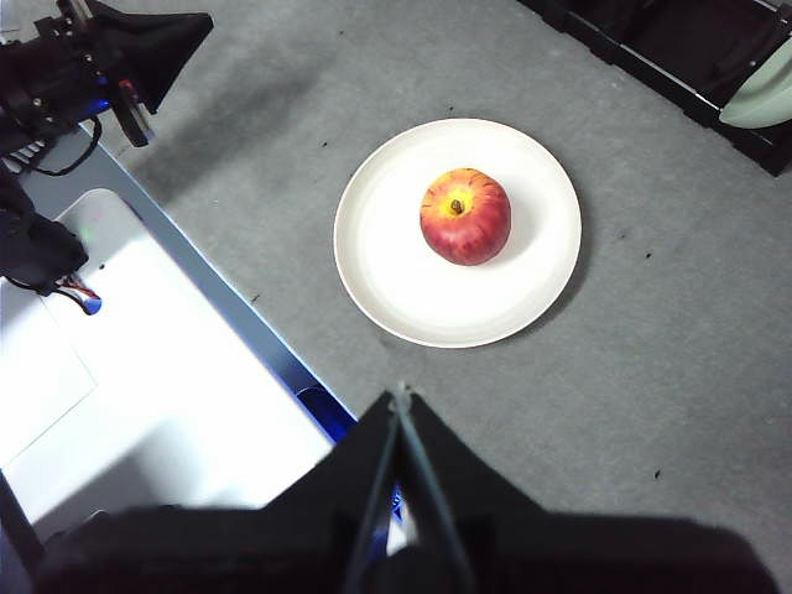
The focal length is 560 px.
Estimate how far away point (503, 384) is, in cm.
43.5
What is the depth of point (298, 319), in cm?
47.6
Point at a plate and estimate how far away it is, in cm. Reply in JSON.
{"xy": [427, 300], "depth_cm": 45.8}
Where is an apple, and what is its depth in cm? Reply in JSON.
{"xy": [465, 209], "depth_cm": 41.3}
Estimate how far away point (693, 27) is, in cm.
48.3
